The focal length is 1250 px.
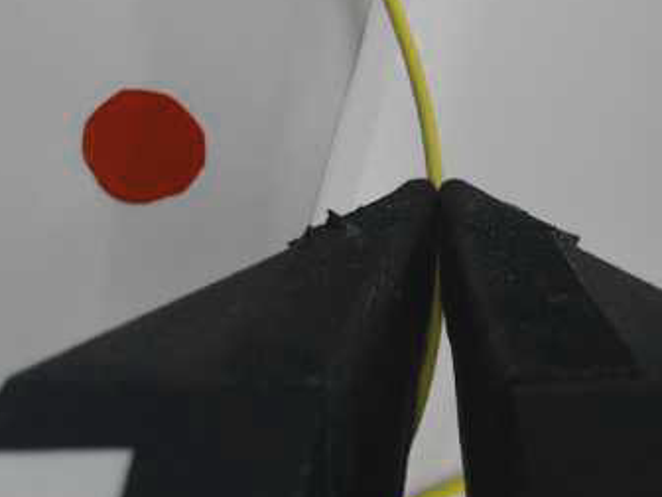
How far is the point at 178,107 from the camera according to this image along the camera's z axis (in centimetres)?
17.7

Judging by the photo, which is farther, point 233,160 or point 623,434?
point 233,160

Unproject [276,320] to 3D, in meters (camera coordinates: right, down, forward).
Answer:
(-0.004, 0.005, 0.092)

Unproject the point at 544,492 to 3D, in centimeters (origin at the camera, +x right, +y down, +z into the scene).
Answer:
(1.2, 1.3, 6.8)

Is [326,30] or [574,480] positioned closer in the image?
[574,480]

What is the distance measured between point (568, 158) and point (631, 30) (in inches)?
0.97

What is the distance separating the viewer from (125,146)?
17.8 cm

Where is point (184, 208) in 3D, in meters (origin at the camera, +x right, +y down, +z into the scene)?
(-0.021, -0.006, 0.181)

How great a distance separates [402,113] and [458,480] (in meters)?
0.064

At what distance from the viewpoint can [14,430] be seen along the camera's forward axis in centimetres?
7.4

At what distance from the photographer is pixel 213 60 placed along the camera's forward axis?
0.577ft

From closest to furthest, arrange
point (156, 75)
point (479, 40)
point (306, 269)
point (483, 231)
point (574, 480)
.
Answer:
point (574, 480) < point (306, 269) < point (483, 231) < point (156, 75) < point (479, 40)

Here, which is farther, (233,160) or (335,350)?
(233,160)

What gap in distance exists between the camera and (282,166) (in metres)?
0.180

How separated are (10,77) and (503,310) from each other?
0.099 m

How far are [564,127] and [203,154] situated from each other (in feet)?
0.222

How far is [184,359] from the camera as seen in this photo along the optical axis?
8.2 cm

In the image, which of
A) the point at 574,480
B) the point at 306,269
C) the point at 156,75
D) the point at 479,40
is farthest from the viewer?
the point at 479,40

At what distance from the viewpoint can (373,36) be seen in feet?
0.652

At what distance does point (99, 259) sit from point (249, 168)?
25 millimetres

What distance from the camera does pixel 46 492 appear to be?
0.069 m

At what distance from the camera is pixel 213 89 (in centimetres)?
17.7
